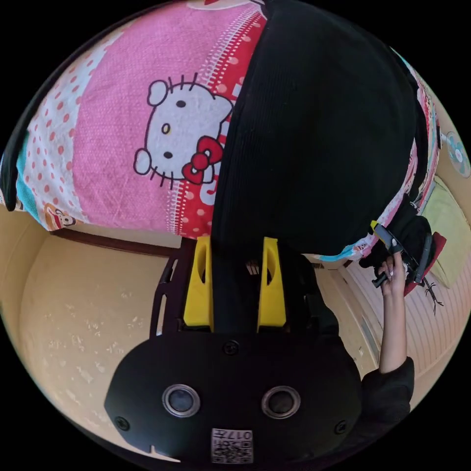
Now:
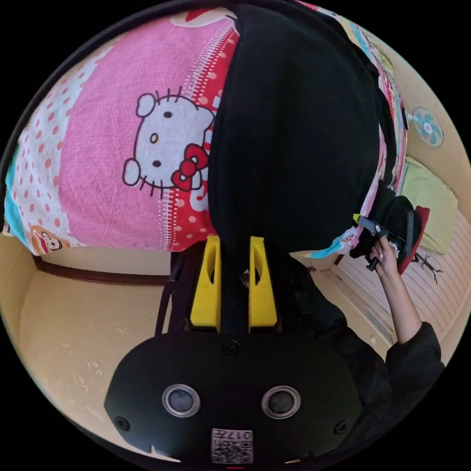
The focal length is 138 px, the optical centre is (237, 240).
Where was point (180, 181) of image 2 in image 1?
[191, 174]
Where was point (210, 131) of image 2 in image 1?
[227, 122]
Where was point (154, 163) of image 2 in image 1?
[165, 154]
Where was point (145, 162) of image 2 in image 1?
[156, 152]
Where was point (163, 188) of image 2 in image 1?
[173, 180]
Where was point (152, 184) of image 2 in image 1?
[162, 175]
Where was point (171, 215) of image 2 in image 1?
[180, 206]
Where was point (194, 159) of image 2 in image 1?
[207, 152]
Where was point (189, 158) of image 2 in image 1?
[201, 151]
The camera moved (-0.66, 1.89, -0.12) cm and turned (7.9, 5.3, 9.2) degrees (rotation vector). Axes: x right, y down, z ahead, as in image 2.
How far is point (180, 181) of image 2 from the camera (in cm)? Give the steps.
Match in image 1: (191, 174)
Lens distortion: too large to triangulate
Depth ≈ 11.2 cm
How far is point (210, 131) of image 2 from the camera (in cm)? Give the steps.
Match in image 1: (227, 122)
Lens distortion: too large to triangulate
Depth ≈ 9.8 cm
